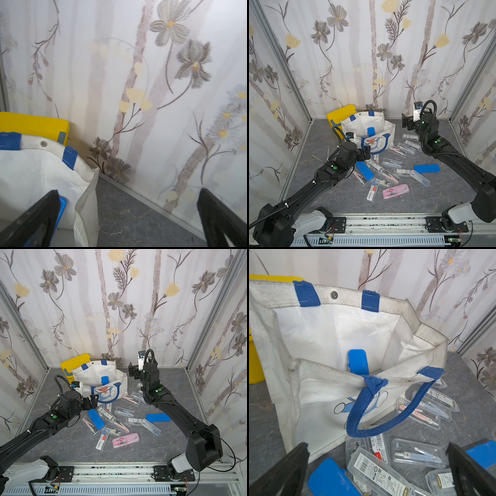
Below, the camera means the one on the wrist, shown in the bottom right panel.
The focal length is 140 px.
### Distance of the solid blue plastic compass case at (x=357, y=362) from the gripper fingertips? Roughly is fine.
25 cm

